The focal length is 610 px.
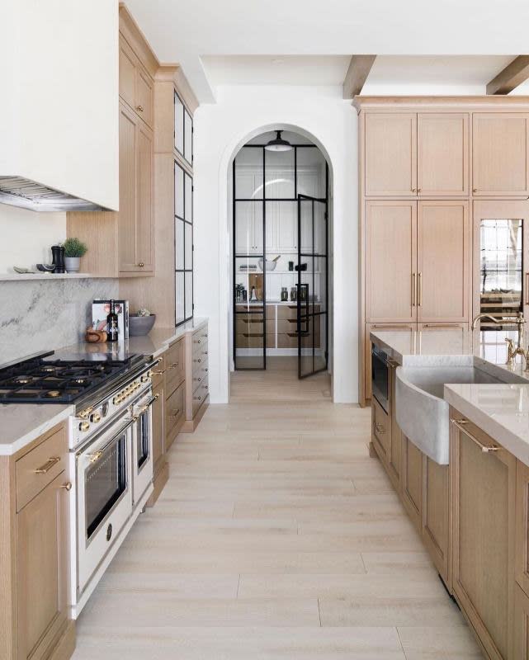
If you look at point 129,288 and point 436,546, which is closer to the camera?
point 436,546

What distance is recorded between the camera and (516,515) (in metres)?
1.56

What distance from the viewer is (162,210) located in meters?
4.70

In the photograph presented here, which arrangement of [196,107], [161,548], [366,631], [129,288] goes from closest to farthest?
[366,631] < [161,548] < [129,288] < [196,107]

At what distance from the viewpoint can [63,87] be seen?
2.21 meters

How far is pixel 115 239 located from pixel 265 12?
5.39ft

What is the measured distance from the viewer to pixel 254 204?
809 cm

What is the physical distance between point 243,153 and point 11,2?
6.41 m

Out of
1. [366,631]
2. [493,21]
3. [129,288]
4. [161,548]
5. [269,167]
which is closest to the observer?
[366,631]

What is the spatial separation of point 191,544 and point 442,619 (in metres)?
1.18

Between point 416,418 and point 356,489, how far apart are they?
130cm

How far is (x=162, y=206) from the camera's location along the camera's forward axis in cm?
469

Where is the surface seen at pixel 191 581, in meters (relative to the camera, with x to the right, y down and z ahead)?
(-0.30, 1.03, 2.49)

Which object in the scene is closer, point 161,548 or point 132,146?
point 161,548

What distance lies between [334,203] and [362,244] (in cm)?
53

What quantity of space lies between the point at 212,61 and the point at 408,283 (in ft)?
8.57

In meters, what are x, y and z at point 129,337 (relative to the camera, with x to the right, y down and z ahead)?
(-0.93, 0.05, 4.17)

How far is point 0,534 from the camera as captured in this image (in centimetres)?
155

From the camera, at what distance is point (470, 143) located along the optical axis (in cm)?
559

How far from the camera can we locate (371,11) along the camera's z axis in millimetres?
3648

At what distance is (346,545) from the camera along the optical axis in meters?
2.81

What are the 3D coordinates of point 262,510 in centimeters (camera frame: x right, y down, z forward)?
(-1, 97, 326)

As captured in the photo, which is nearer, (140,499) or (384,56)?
(140,499)
